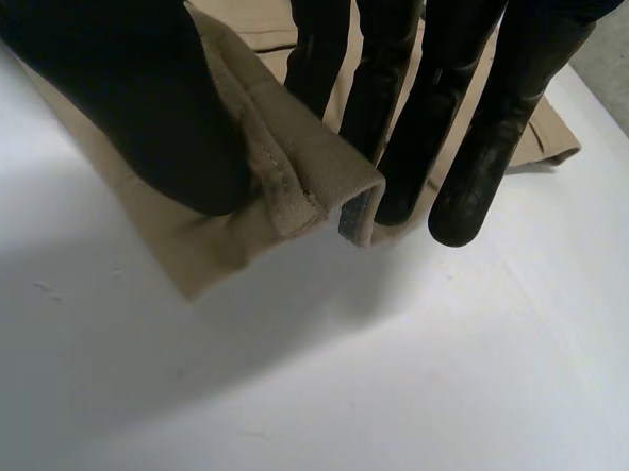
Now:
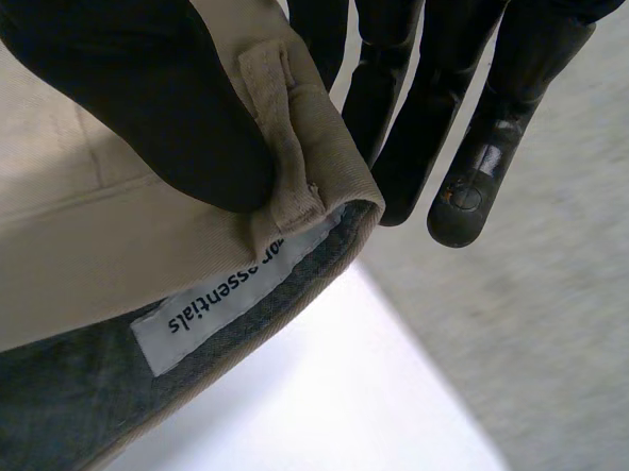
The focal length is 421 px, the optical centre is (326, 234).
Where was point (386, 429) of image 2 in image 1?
out of view
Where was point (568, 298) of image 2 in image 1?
out of view
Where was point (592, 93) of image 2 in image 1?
out of view
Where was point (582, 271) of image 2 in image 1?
out of view
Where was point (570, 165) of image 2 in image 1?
out of view
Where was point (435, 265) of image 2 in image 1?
out of view
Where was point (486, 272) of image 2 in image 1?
out of view
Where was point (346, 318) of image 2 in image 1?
out of view
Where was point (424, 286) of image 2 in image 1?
out of view
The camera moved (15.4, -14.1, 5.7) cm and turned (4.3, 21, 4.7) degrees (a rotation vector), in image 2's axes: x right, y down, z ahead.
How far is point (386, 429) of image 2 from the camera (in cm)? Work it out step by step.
In image 1: out of view, so can't triangulate
Depth ≈ 47.2 cm
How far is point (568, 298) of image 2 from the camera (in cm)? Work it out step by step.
In image 1: out of view, so can't triangulate
Depth ≈ 56.0 cm
